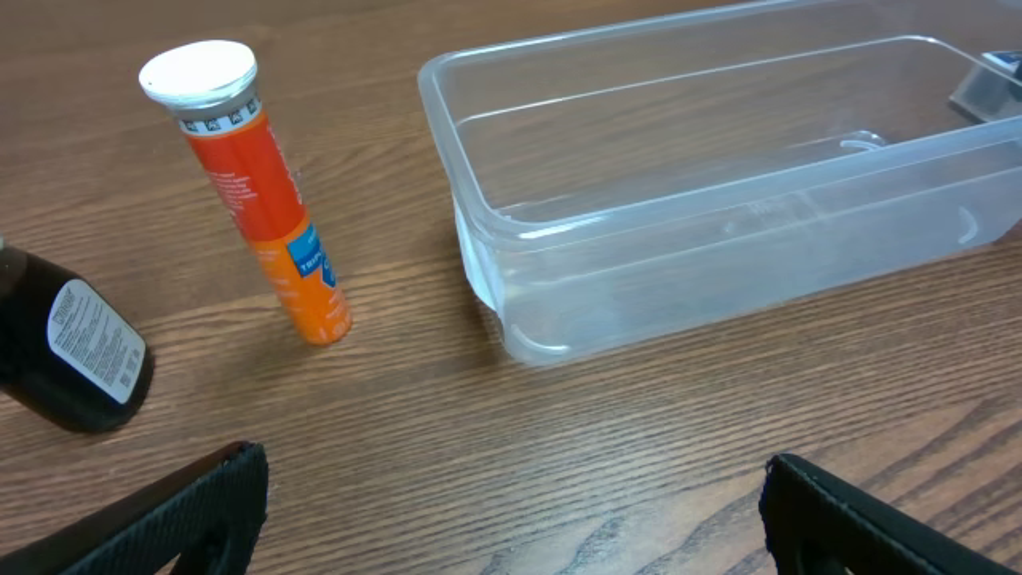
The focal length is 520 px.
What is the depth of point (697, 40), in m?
0.265
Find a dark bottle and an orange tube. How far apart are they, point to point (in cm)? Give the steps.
Dark bottle: at (72, 352), depth ≈ 20.2 cm
Orange tube: at (262, 208), depth ≈ 19.1 cm
Gap in the image plane ≈ 9.7 cm
Depth gap = 20.2 - 19.1 = 1.1 cm
Total distance = sqrt(gap in the image plane^2 + depth gap^2) = sqrt(9.7^2 + 1.1^2) = 9.8 cm
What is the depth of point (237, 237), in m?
0.313
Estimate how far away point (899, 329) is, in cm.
25.6
